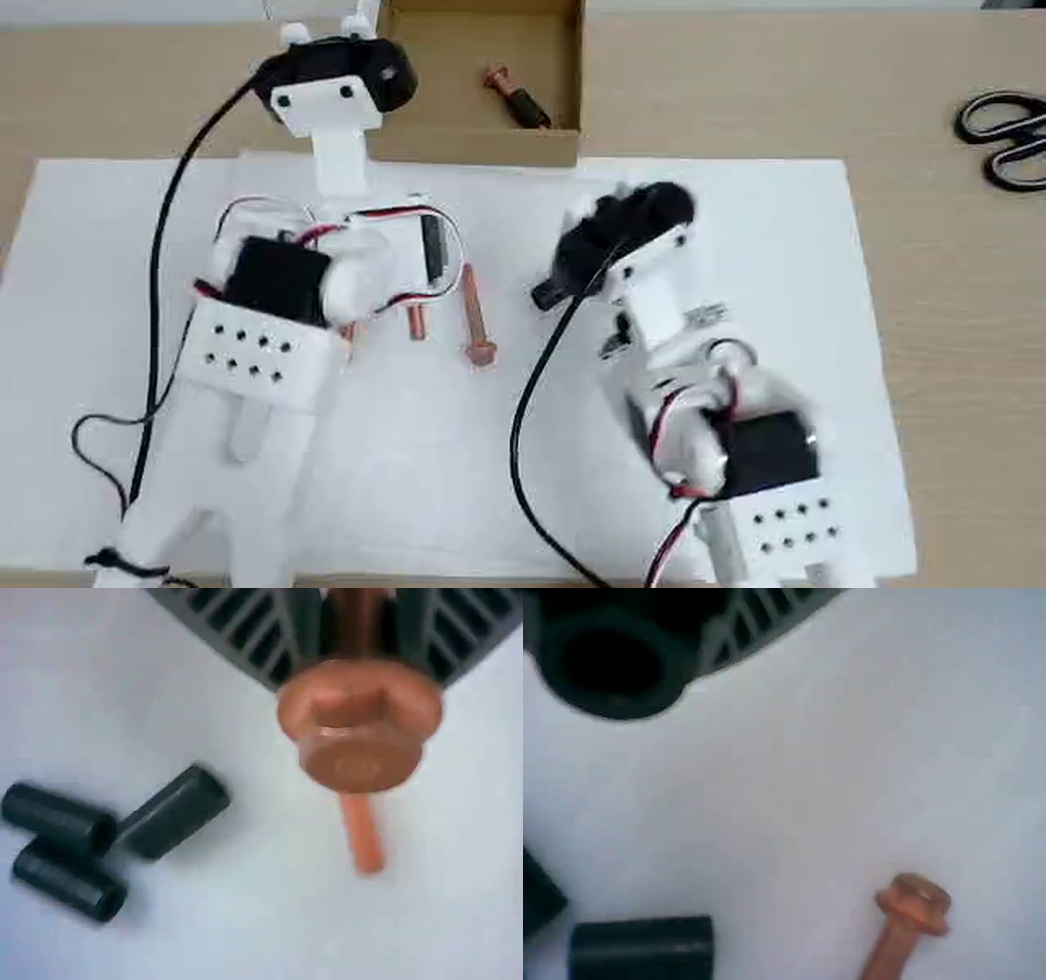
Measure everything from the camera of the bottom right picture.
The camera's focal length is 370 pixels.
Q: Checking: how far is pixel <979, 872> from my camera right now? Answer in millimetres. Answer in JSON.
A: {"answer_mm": 234}
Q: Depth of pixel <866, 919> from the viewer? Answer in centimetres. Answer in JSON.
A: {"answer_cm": 22.0}
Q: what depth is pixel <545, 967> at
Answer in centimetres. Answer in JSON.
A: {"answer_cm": 19.6}
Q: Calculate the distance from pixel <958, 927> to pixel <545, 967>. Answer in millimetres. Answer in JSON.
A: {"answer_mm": 234}
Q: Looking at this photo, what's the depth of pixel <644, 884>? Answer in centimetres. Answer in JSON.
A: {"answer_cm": 21.0}
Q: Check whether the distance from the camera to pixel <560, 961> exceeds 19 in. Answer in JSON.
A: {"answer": false}
